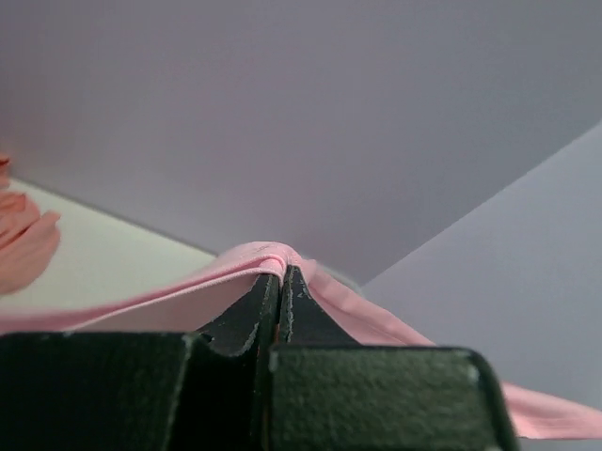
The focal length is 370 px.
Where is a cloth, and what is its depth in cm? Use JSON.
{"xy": [30, 235], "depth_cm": 57.2}
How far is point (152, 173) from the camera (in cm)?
74.5
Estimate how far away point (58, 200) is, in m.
0.706
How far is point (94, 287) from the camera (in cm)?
65.8
